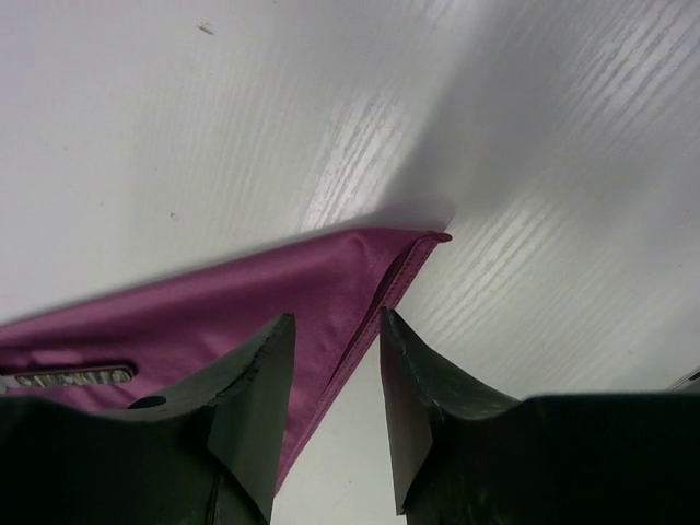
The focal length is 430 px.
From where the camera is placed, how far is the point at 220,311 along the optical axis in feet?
0.781

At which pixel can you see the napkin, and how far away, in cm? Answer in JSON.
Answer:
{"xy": [273, 282], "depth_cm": 21.9}

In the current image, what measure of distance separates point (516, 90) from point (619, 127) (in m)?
0.037

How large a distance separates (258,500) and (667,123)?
0.549ft

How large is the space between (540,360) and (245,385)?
0.161 m

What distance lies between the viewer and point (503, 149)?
16.1 cm

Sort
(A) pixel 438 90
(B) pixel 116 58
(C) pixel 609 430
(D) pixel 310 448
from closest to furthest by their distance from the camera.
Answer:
1. (C) pixel 609 430
2. (A) pixel 438 90
3. (B) pixel 116 58
4. (D) pixel 310 448

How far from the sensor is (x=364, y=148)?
0.573ft

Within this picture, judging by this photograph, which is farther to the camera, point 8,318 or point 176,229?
point 8,318

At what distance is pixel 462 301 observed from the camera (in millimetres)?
197

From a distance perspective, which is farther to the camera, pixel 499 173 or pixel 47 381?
pixel 47 381

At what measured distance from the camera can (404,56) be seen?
0.507 feet

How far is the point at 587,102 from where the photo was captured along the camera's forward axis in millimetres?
146

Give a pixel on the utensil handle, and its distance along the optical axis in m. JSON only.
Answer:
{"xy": [71, 380], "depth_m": 0.308}

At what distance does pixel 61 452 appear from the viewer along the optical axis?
0.117ft

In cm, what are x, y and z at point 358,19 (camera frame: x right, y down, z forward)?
(0.2, -8.8, 15.3)

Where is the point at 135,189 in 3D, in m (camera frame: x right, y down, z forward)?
(-0.109, -0.038, 0.215)

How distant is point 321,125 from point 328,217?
0.040 meters

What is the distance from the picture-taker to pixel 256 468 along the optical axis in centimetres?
8.9
